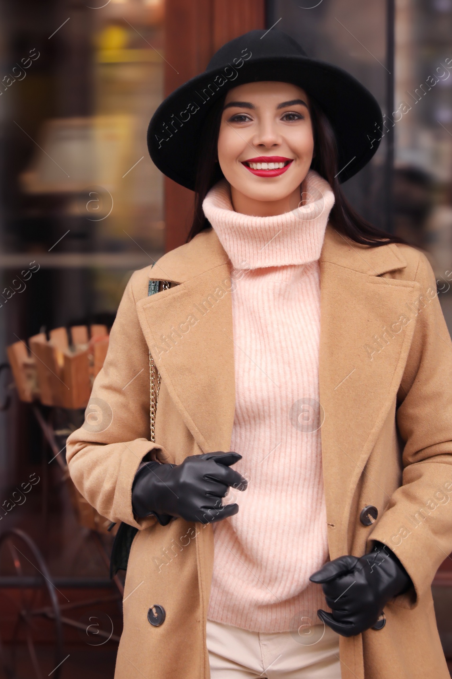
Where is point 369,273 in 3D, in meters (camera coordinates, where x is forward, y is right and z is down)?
(1.60, 0.31, -0.14)

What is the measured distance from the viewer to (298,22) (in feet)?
8.64

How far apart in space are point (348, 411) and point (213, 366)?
290 millimetres

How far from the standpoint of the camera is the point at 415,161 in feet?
9.03

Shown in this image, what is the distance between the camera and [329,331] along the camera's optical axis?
5.10 ft

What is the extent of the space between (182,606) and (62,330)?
55.8 inches

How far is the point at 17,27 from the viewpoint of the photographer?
2.80 m

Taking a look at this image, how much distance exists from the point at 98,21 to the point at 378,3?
3.44ft

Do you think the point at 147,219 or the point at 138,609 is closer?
the point at 138,609

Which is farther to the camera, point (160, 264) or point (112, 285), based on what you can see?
point (112, 285)

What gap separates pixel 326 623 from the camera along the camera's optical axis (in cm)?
144

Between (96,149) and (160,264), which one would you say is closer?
(160,264)

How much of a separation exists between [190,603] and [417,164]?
6.08 feet

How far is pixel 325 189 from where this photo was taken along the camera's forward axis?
1.67m

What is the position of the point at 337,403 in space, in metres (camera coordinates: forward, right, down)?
(1.51, 0.23, 0.13)

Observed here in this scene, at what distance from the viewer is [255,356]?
5.16 ft

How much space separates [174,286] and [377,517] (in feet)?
2.16

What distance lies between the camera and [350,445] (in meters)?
1.50

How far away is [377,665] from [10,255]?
6.74ft

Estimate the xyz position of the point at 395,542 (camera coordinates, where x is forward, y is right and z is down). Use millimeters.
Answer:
(1466, 328, 392)

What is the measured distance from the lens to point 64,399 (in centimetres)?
255
